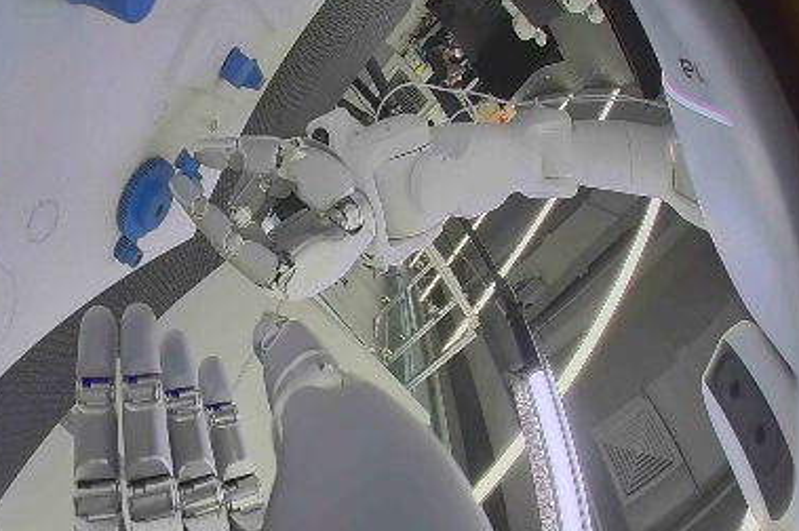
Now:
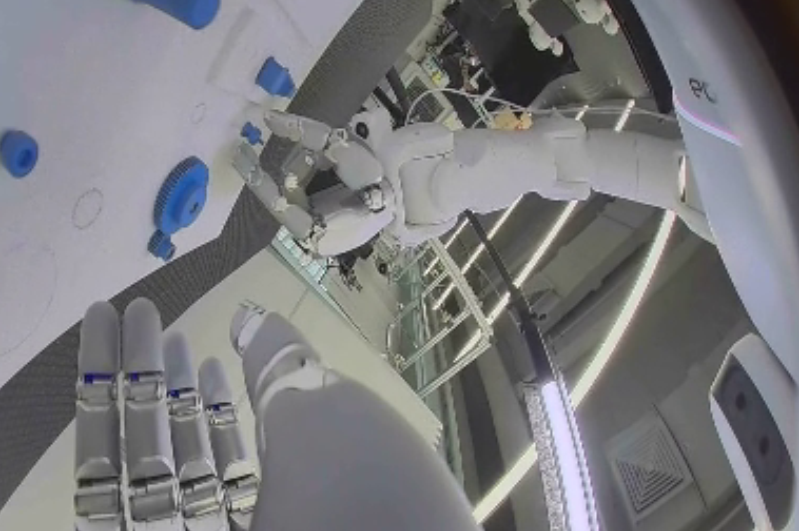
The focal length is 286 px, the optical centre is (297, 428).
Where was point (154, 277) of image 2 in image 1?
[124, 283]
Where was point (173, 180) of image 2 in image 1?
[136, 182]
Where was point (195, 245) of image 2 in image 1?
[165, 248]
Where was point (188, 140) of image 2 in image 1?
[149, 140]
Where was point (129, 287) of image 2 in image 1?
[97, 296]
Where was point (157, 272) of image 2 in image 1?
[126, 279]
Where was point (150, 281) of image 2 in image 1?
[120, 288]
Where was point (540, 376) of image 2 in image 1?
[527, 365]
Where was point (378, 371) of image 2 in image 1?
[371, 366]
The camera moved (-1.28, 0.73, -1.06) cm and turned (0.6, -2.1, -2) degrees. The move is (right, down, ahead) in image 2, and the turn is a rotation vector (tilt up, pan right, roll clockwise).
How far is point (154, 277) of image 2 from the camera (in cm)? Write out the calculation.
In image 1: (124, 283)
Lens distortion: too large to triangulate
Estimated depth ≈ 27.4 cm
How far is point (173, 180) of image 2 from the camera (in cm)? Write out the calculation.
In image 1: (136, 182)
Lens distortion: too large to triangulate
Estimated depth ≈ 18.0 cm
